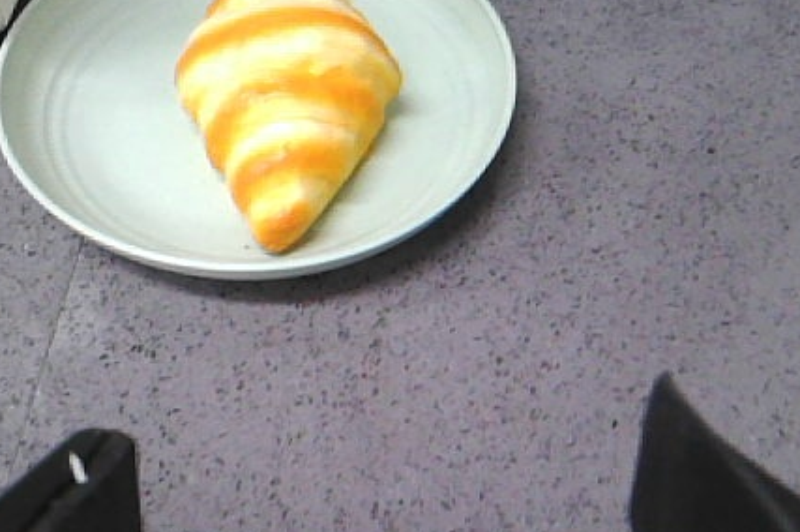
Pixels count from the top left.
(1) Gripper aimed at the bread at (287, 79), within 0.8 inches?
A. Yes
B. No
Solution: B
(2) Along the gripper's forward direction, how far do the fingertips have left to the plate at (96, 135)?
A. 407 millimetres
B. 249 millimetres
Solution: B
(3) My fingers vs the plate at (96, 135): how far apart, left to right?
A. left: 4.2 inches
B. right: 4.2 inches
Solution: A
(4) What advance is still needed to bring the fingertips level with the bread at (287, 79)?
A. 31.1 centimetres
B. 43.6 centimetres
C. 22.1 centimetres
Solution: C
